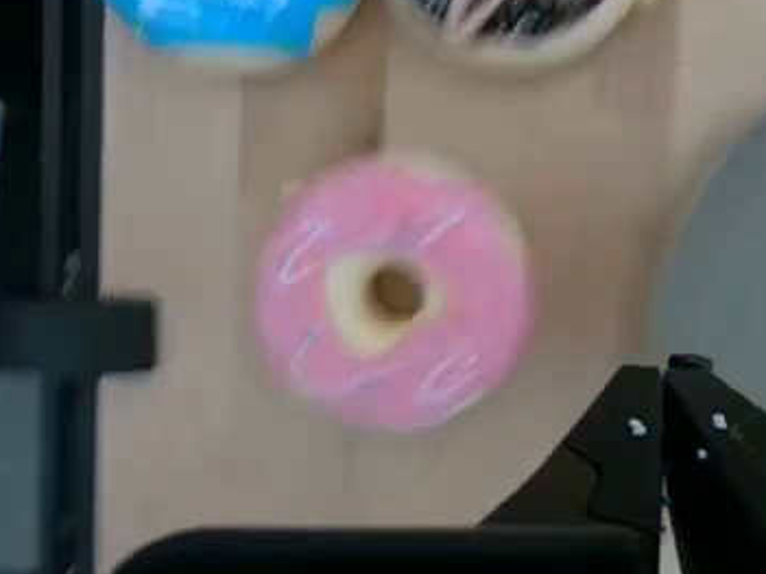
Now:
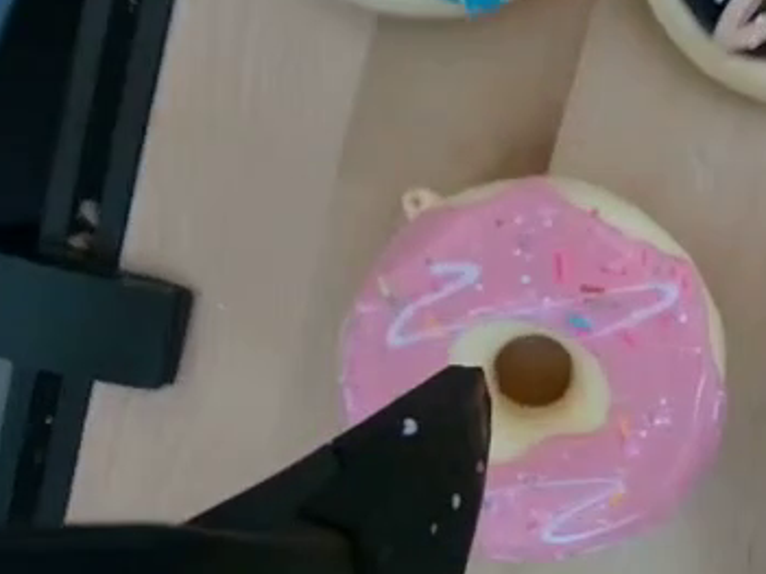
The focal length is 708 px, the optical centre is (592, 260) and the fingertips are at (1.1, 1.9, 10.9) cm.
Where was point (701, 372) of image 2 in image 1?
[496, 257]
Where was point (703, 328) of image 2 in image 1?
[491, 228]
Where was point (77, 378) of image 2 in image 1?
[86, 378]
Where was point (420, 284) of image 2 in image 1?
[292, 241]
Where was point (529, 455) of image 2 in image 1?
[397, 343]
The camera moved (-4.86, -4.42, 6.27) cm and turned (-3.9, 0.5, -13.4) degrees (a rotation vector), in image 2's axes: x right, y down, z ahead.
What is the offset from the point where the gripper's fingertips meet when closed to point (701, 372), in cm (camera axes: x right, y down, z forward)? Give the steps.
In image 1: (496, 257)
Lens distortion: small
Corrected for the turn = (496, 257) rotated by (3.9, -0.5, 13.4) degrees = (498, 186)
Disparity in x = 498 - 701 = -203 px
Pixels from centre = 498 - 592 = -94 px
Depth = (focal length * move right - pixels from centre * move ahead) / disparity = (708 * (-4.86) - (-94) * 6.27) / (-203) = (-3440.88 - (-589.38)) / (-203) = -2851.5 / (-203) = 14.0 cm
Right of the camera = (x - centre x) * depth / focal length = (701 - 592) * 14.0 / 708 = 2.2 cm
Down from the camera = (y - centre y) * depth / focal length = (372 - 260) * 14.0 / 708 = 2.2 cm
From the fingertips = (right, down, depth) - fingertips = (2.2, 2.2, 14.0) - (1.1, 1.9, 10.9) = (1.1, 0.3, 3.1) cm
Between the fingers? no
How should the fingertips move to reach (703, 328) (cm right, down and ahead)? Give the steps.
In image 1: (491, 228)
Lens distortion: small
Corrected for the turn = (491, 228) rotated by (3.9, -0.5, 13.4) degrees = (500, 156)
Disparity in x = 500 - 703 = -203 px
Pixels from centre = 500 - 592 = -92 px
Depth = (focal length * move right - pixels from centre * move ahead) / disparity = (708 * (-4.86) - (-92) * 6.27) / (-203) = (-3440.88 - (-576.84)) / (-203) = -2864.04 / (-203) = 14.1 cm
Right of the camera = (x - centre x) * depth / focal length = (703 - 592) * 14.1 / 708 = 2.2 cm
Down from the camera = (y - centre y) * depth / focal length = (328 - 260) * 14.1 / 708 = 1.4 cm
From the fingertips = (right, down, depth) - fingertips = (2.2, 1.4, 14.1) - (1.1, 1.9, 10.9) = (1.1, -0.5, 3.2) cm
Between the fingers? no
